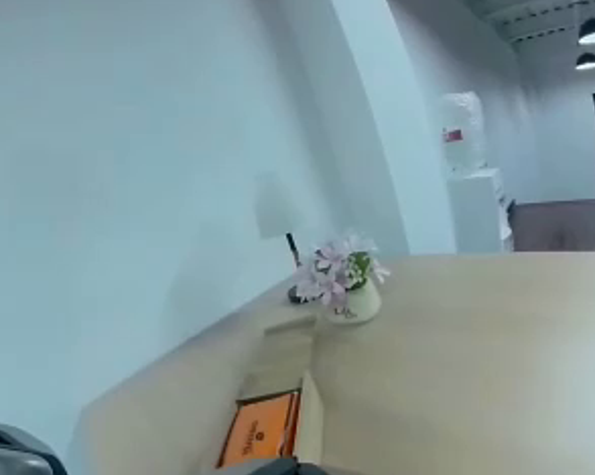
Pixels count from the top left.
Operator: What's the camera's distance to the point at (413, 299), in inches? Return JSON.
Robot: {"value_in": 25.9}
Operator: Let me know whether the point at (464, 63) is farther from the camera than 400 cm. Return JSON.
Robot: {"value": false}
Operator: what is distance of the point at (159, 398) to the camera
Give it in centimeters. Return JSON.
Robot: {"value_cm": 60.4}
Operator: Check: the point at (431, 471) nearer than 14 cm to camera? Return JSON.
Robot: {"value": false}
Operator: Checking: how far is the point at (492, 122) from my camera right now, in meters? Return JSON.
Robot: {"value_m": 3.216}
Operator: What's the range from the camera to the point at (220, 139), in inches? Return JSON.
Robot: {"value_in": 42.2}
